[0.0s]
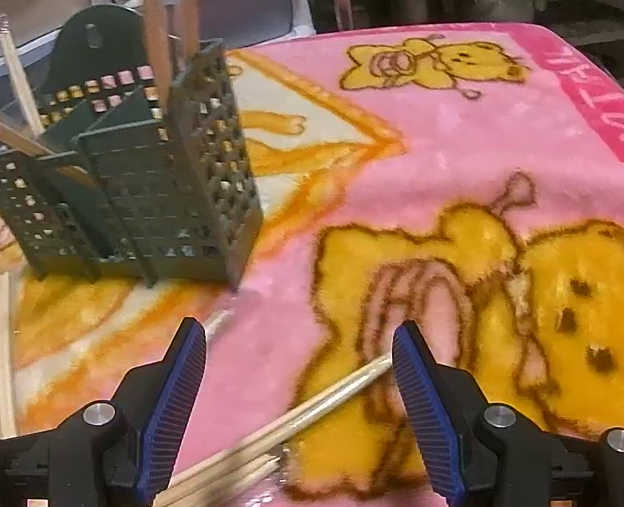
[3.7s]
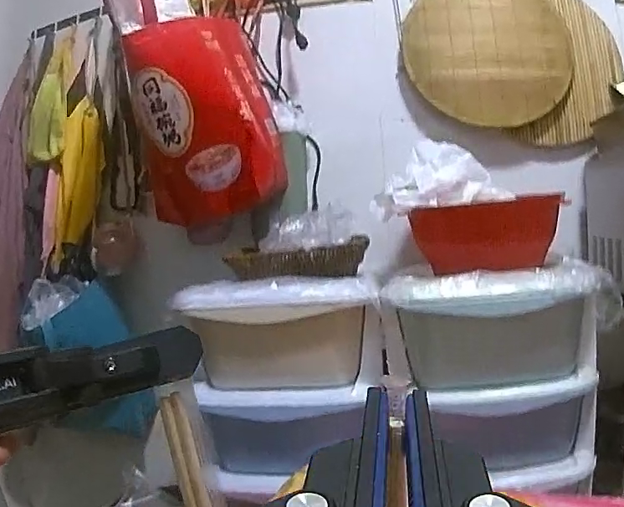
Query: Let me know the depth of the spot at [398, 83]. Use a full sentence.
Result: From where the picture was taken, the spot at [398, 83] is about 108.1 cm away.
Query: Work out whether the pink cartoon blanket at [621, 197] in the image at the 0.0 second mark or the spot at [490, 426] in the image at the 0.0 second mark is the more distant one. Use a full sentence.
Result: Of the pink cartoon blanket at [621, 197] in the image at the 0.0 second mark and the spot at [490, 426] in the image at the 0.0 second mark, the one farther from the camera is the pink cartoon blanket at [621, 197] in the image at the 0.0 second mark.
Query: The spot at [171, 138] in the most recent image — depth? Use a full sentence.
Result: The estimated depth of the spot at [171, 138] in the most recent image from the camera is 90.8 cm.
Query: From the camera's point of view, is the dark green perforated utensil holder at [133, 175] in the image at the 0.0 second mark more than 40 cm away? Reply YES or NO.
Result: NO.
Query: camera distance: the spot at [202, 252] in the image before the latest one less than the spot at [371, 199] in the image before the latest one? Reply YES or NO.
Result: YES.
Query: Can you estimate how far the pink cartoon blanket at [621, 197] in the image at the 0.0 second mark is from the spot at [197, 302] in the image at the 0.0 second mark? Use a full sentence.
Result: The distance from the spot at [197, 302] in the image at the 0.0 second mark to the pink cartoon blanket at [621, 197] in the image at the 0.0 second mark is 27.2 cm.
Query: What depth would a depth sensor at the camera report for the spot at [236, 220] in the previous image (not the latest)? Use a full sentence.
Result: The distance between the lens and the spot at [236, 220] in the previous image (not the latest) is 24.5 cm.
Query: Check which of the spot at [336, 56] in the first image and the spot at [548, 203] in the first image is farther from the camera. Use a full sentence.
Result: Of the two, the spot at [336, 56] in the first image and the spot at [548, 203] in the first image, the farther is the spot at [336, 56] in the first image.
